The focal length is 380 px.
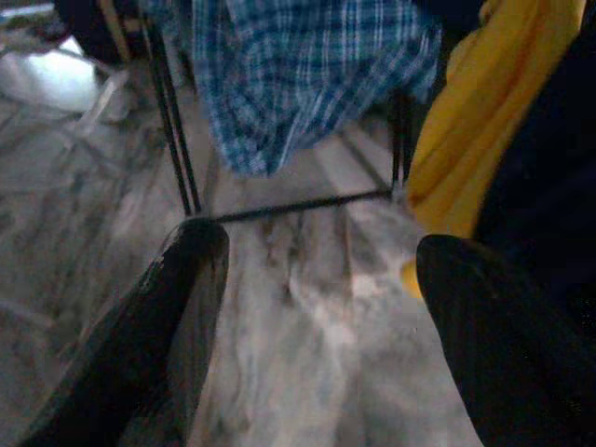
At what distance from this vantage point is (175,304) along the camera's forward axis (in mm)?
62

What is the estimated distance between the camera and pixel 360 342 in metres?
0.779

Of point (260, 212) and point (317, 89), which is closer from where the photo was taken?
point (317, 89)

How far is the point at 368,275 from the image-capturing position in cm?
88.6

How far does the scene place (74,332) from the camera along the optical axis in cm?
78.8

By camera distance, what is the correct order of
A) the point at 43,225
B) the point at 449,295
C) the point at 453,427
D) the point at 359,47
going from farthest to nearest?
the point at 43,225
the point at 453,427
the point at 359,47
the point at 449,295

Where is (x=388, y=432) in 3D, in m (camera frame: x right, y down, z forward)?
(0.156, 0.373, 0.669)

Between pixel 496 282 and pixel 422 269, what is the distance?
29mm

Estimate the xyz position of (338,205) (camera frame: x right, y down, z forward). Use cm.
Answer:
(10.1, -4.8, 102.6)

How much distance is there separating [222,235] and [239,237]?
872mm

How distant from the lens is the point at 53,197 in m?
1.024

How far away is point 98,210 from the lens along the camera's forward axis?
99.8 centimetres

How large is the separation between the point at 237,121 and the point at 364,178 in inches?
30.77

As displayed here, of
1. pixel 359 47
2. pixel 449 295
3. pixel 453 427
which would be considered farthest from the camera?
pixel 453 427

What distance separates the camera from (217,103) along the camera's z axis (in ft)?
1.120

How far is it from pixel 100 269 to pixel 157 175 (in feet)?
1.072

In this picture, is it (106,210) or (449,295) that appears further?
(106,210)

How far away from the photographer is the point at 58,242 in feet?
3.050

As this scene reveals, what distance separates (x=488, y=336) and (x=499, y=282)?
1.0 cm

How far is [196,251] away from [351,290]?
0.807m

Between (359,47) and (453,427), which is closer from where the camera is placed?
(359,47)

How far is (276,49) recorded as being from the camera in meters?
0.287

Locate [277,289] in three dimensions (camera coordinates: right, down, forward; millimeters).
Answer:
(-55, 150, 858)
